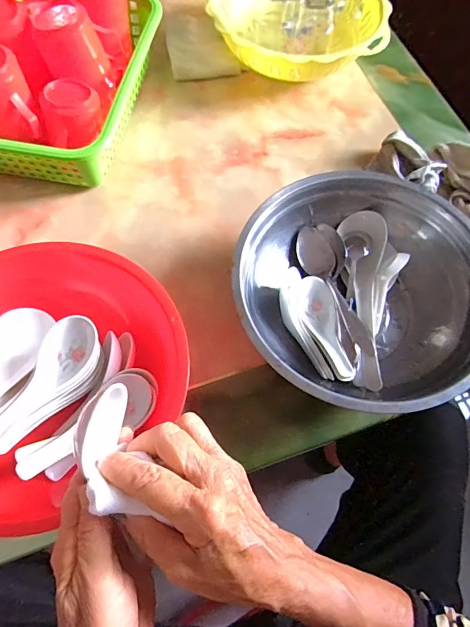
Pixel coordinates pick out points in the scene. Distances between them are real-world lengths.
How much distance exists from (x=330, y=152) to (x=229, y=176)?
0.474 ft

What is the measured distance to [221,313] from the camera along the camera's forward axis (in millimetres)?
450

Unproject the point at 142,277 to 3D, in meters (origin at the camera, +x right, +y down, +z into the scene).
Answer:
(-0.086, -0.032, 0.376)

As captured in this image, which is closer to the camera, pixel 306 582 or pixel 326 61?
pixel 306 582

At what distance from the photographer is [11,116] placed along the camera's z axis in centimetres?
45.4

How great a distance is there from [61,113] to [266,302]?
0.30 m

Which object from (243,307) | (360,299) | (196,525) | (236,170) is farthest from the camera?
(236,170)

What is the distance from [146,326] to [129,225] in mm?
162

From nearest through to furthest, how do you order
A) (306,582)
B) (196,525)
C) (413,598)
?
1. (196,525)
2. (306,582)
3. (413,598)

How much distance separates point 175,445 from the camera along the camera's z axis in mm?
228

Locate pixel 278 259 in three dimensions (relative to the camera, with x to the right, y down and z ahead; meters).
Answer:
(0.047, -0.057, 0.435)

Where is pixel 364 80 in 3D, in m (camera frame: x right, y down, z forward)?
(0.190, -0.337, 0.619)

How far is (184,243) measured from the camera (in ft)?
1.59

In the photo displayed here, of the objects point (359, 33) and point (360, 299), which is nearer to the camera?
point (360, 299)

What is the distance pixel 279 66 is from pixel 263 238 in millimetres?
278

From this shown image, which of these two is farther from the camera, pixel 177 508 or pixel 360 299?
pixel 360 299

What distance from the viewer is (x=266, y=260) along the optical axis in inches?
16.96

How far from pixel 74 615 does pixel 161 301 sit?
24.2 centimetres

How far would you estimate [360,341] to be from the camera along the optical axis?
1.316ft

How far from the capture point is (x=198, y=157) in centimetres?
54.7

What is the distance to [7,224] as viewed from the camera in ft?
1.62

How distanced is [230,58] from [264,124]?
12.5cm

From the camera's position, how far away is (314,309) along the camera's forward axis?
439 mm
